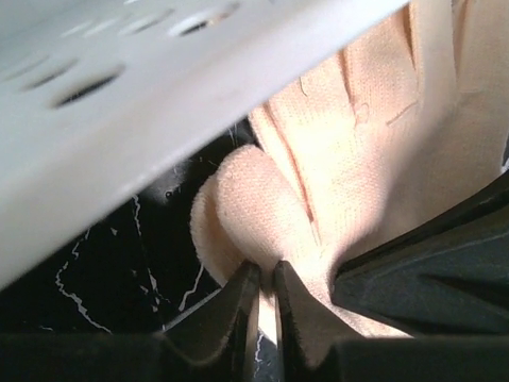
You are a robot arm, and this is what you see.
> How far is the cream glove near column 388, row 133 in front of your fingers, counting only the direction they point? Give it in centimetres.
That'd be 4.8 centimetres.
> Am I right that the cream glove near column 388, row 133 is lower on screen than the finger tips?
No.
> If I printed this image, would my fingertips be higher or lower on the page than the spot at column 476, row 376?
In the image, the fingertips appear higher than the spot at column 476, row 376.
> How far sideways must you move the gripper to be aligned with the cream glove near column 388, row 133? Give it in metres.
About 0.047 metres to the right, I think.
